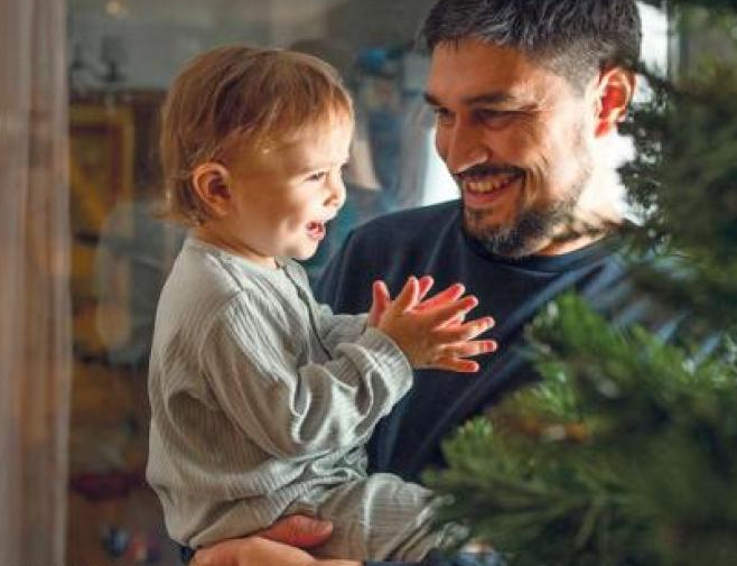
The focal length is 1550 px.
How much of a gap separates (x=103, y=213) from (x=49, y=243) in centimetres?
11

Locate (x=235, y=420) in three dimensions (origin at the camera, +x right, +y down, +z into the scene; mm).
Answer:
(-120, 125, 1399)

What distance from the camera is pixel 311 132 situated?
1.46 metres

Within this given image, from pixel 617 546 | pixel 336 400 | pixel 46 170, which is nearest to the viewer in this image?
pixel 617 546

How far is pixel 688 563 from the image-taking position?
0.44 meters

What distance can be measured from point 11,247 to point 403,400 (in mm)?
1406

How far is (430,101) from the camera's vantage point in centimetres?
157

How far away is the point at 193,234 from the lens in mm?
1511

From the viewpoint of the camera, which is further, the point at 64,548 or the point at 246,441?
the point at 64,548

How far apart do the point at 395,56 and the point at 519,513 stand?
2339mm

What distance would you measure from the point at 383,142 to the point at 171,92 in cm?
123

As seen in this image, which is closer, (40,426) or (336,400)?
(336,400)

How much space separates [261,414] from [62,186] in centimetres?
151

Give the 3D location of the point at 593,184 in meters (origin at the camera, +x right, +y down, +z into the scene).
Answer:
(0.23, -0.10, 1.60)

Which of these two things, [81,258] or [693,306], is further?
[81,258]

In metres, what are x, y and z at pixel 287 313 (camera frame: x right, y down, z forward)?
(-0.08, 0.03, 1.46)

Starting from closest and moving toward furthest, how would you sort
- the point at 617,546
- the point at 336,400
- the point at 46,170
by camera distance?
the point at 617,546 < the point at 336,400 < the point at 46,170

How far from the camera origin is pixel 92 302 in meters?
2.82

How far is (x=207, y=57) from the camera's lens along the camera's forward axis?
1.51 meters

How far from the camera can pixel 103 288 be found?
283cm

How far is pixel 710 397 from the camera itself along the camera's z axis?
0.47m

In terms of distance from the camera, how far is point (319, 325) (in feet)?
5.01

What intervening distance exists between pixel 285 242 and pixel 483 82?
0.83 feet
